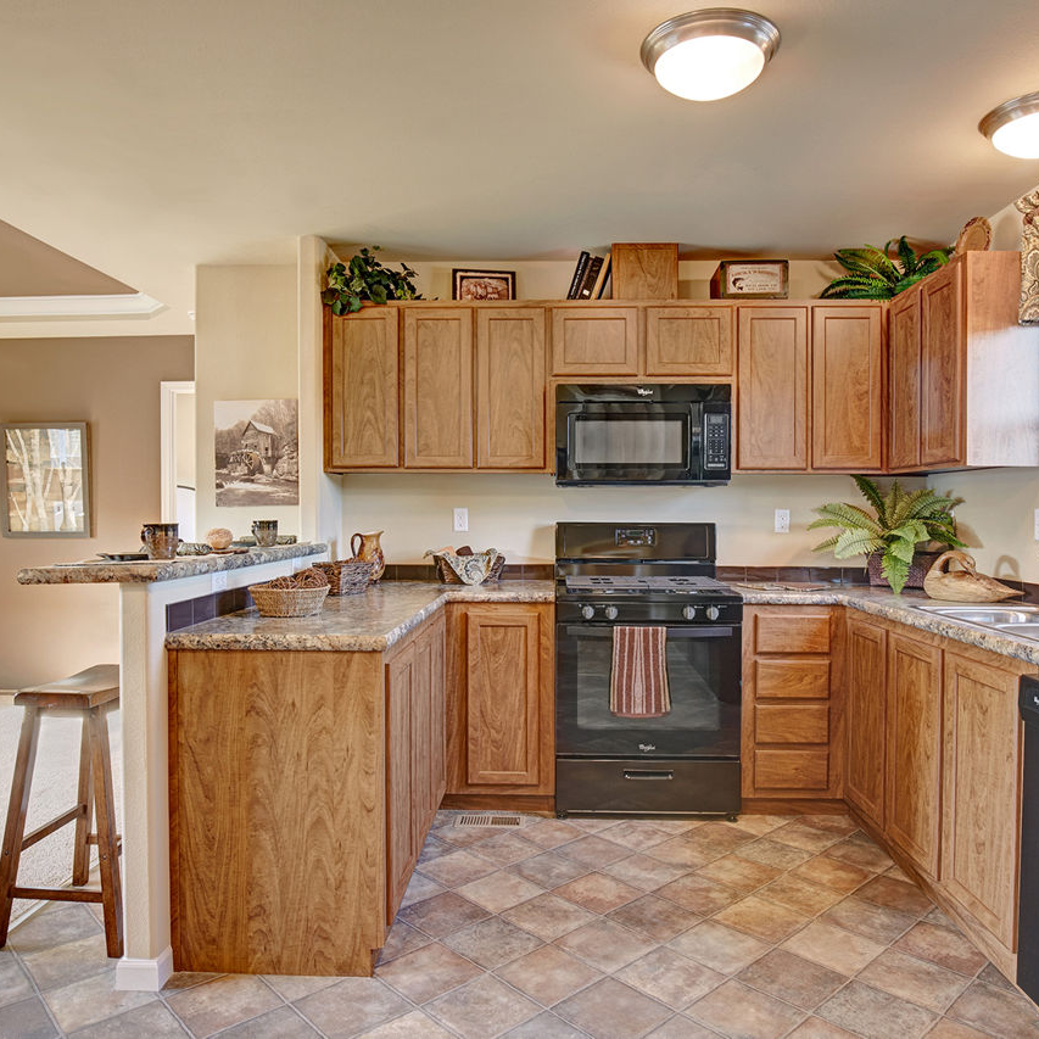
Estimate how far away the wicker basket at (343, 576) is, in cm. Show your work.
Edges: (314, 568), (371, 562)
Real size ≈ 22.9 cm
Apparent size = sqrt((371 - 314)^2 + (568 - 562)^2) = 57 px
Focal length ≈ 740 px
Distance from the camera = focal length * real size / apparent size = 740 * 22.9 / 57 = 297.3 cm
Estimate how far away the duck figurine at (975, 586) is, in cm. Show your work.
Edges: (923, 586), (1022, 593)
Real size ≈ 38.4 cm
Apparent size = sqrt((1022 - 923)^2 + (593 - 586)^2) = 99 px
Distance from the camera = focal length * real size / apparent size = 740 * 38.4 / 99 = 287.0 cm
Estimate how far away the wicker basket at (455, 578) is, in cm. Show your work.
Edges: (436, 569), (505, 567)
Real size ≈ 31.3 cm
Apparent size = sqrt((505 - 436)^2 + (569 - 567)^2) = 69 px
Distance from the camera = focal length * real size / apparent size = 740 * 31.3 / 69 = 335.7 cm
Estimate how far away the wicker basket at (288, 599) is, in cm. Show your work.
Edges: (247, 590), (328, 591)
Real size ≈ 24.8 cm
Apparent size = sqrt((328 - 247)^2 + (591 - 590)^2) = 81 px
Distance from the camera = focal length * real size / apparent size = 740 * 24.8 / 81 = 226.6 cm
